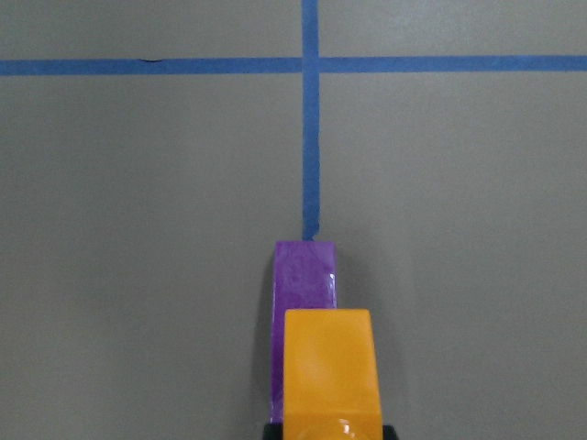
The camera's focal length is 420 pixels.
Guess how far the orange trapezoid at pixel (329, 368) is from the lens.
15 cm
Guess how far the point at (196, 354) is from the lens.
23 cm
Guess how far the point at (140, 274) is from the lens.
24 cm
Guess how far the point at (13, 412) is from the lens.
23 cm
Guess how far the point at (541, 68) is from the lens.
25 cm
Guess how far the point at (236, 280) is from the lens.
24 cm
